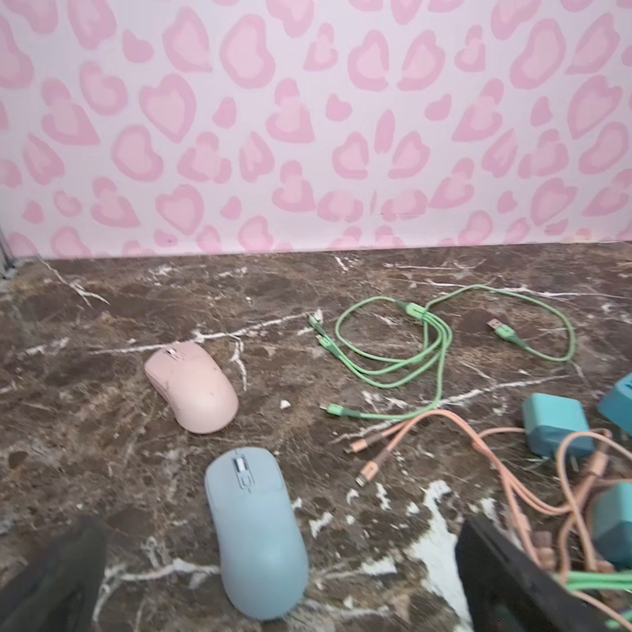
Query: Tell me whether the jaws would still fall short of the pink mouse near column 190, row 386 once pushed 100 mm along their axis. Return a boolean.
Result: True
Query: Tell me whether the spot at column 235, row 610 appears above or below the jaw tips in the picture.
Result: Below
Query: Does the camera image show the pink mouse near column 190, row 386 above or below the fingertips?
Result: Above
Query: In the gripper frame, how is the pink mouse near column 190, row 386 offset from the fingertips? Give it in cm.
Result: Left: 8.2 cm; down: 10.9 cm; forward: 21.4 cm
